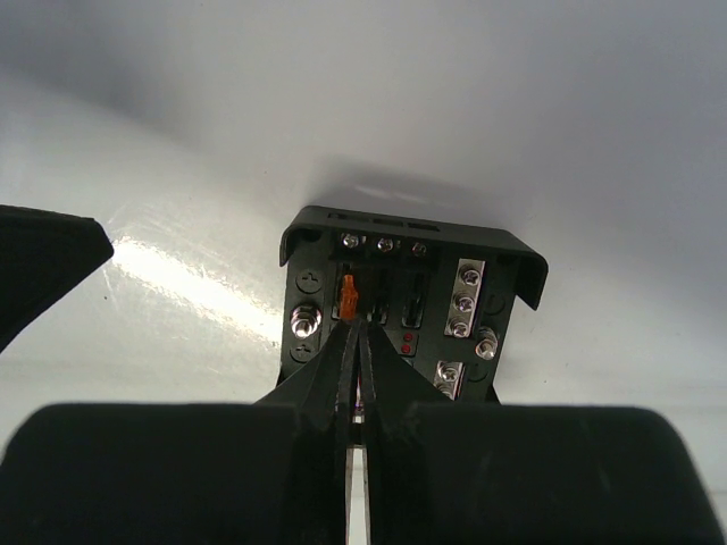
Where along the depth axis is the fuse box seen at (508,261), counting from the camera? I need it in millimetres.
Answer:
About 161 mm
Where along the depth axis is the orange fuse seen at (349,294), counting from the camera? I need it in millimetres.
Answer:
About 157 mm
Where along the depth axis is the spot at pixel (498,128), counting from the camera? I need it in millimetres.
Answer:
About 163 mm
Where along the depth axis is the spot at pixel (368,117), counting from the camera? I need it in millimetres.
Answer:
About 162 mm
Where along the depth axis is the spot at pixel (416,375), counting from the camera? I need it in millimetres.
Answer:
About 94 mm
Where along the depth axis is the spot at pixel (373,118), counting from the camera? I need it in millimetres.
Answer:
About 162 mm
